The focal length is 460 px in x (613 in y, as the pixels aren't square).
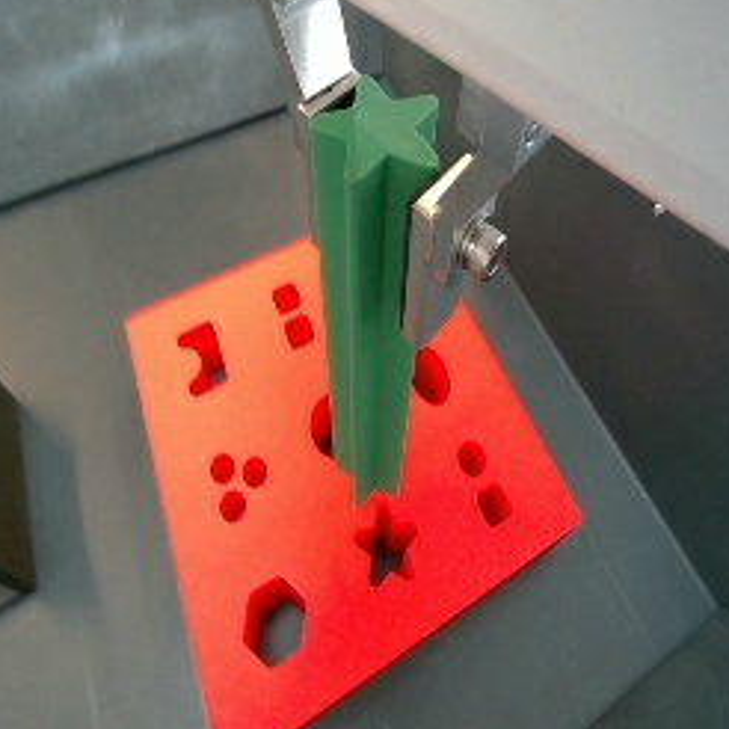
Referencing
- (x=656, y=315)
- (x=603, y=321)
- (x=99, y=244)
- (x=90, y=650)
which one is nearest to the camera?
(x=90, y=650)

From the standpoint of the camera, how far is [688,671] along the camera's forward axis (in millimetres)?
289

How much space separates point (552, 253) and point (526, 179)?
51 mm

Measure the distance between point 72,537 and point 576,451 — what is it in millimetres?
372

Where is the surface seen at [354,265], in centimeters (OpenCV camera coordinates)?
(-0.3, -2.1, 13.2)

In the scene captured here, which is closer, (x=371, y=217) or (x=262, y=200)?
(x=371, y=217)

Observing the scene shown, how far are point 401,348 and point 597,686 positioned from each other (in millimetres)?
247

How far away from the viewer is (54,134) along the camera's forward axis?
433 millimetres

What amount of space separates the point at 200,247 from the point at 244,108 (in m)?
0.141

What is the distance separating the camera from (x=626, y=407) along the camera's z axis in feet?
1.144

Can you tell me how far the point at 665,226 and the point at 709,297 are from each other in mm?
42

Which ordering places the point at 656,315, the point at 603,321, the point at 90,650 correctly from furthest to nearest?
1. the point at 603,321
2. the point at 656,315
3. the point at 90,650

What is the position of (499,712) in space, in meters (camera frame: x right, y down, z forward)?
(0.084, 0.163, 0.288)

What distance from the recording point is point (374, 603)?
262mm

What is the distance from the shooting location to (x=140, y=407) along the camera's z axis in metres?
0.357

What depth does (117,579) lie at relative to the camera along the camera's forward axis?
1.006 ft

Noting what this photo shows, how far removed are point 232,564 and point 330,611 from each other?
0.060 meters

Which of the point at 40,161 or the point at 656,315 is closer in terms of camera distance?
the point at 656,315

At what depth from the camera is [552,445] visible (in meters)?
0.361

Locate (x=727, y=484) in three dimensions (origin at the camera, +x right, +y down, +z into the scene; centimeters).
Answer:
(23.2, 5.8, 29.7)

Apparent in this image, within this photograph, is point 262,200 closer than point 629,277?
No

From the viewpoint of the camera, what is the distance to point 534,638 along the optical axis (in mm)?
306

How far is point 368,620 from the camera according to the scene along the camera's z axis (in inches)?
10.19
